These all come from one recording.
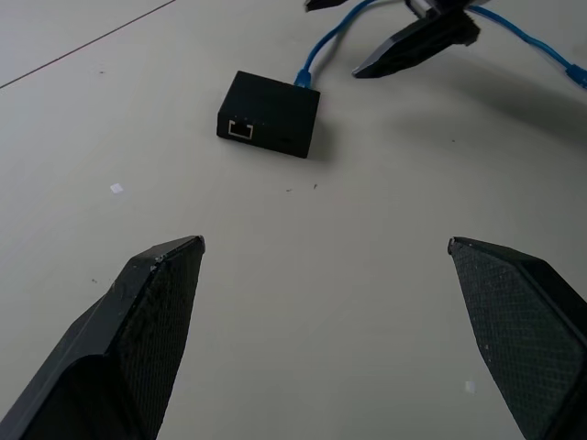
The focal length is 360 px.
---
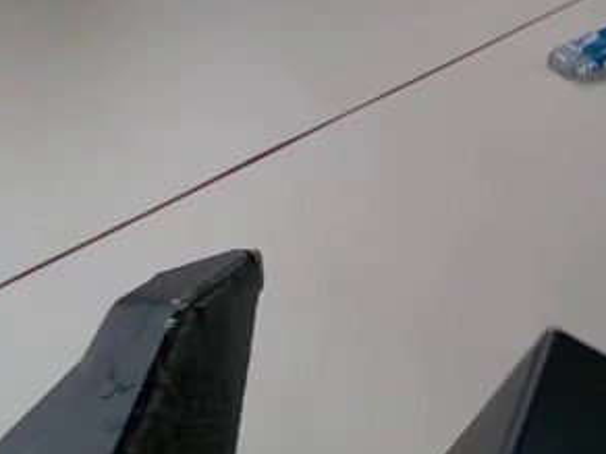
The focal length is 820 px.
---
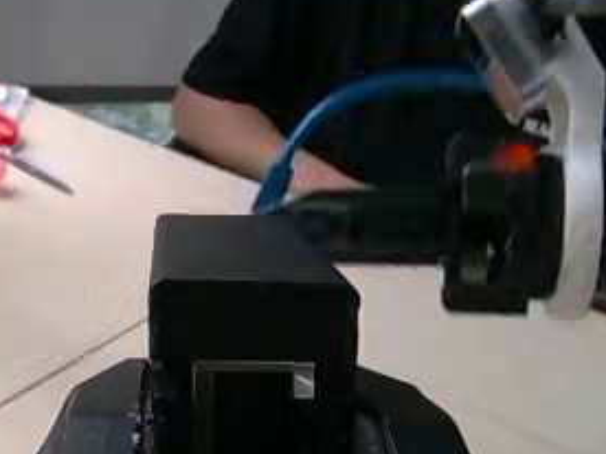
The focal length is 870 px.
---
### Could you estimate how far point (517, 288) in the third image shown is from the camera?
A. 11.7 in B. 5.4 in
A.

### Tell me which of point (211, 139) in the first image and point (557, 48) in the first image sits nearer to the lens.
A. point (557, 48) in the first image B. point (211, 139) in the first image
B.

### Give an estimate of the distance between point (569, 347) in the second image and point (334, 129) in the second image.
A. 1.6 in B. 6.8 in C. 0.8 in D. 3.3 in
B.

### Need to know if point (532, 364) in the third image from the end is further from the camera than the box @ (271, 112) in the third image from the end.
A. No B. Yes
A.

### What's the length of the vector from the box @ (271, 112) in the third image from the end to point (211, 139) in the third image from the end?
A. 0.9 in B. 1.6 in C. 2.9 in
B.

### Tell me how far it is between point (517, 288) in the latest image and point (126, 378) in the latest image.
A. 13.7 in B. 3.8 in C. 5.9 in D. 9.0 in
D.

